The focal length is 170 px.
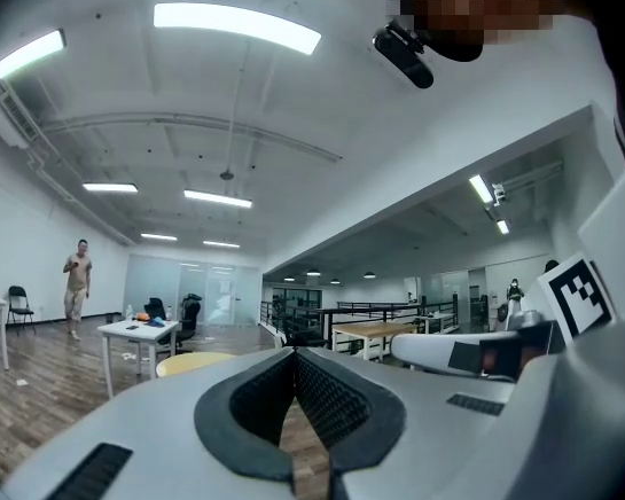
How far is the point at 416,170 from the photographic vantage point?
156.5 centimetres

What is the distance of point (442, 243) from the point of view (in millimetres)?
6400

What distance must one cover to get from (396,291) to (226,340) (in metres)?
6.991

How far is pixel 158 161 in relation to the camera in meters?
2.594

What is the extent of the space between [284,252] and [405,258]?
5349 millimetres

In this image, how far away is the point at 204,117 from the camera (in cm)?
177.6

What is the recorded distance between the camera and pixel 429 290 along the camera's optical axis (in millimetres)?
7214

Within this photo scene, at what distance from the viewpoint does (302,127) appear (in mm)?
2264

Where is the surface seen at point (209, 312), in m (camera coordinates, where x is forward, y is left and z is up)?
(5.506, 3.803, -2.298)

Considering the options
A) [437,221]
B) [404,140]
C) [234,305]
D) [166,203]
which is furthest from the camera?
[234,305]

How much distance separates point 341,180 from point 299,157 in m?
0.955

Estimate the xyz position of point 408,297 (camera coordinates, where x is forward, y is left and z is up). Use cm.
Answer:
(695.2, -420.4, -199.2)

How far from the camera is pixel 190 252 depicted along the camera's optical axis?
18.660 ft

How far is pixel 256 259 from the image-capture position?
676.9 cm

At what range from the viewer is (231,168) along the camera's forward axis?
10.439 feet

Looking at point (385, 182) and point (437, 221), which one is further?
point (437, 221)

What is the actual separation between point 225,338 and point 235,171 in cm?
413.3

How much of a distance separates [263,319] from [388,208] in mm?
6160

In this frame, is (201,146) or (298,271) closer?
(201,146)

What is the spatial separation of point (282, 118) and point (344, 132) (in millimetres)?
919

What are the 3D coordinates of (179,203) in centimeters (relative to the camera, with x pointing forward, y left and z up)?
(428.2, 392.3, 147.3)

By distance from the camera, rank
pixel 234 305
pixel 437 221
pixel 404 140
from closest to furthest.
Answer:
pixel 404 140, pixel 437 221, pixel 234 305

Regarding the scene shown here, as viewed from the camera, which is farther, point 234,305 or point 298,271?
point 298,271
